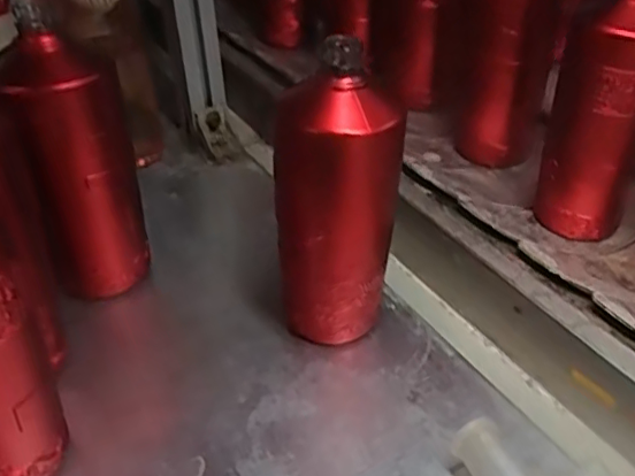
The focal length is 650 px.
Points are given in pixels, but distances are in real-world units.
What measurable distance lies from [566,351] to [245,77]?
0.505 metres

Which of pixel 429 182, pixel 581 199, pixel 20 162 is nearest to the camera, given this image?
pixel 20 162

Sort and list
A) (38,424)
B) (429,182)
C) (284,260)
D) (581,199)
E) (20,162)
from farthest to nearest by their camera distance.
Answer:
(429,182) → (581,199) → (284,260) → (20,162) → (38,424)

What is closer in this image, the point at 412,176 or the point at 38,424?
the point at 38,424

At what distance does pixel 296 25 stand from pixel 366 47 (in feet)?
0.478

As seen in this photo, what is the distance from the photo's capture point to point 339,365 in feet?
1.556

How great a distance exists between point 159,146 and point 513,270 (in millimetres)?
429

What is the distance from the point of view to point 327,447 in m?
0.417

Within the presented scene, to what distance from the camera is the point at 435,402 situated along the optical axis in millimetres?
444

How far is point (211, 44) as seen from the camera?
29.43 inches

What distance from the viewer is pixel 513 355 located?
0.511m

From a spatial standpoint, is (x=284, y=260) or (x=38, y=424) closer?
(x=38, y=424)

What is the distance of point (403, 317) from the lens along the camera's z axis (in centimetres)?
51.6

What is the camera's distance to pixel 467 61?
681 mm

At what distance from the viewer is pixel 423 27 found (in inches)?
27.51

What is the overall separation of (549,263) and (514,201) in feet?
0.307

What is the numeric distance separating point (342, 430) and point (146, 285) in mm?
209

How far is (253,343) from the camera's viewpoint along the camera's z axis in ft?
1.629

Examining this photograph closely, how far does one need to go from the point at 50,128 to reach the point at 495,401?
0.339m

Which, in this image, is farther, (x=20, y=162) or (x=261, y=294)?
(x=261, y=294)

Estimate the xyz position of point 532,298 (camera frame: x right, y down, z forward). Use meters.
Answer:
(0.158, 0.045, 0.471)

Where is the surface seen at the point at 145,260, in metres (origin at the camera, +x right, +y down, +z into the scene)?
(-0.137, 0.018, 0.535)

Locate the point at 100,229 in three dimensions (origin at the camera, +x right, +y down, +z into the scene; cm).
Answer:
(-15.7, -0.6, 48.9)
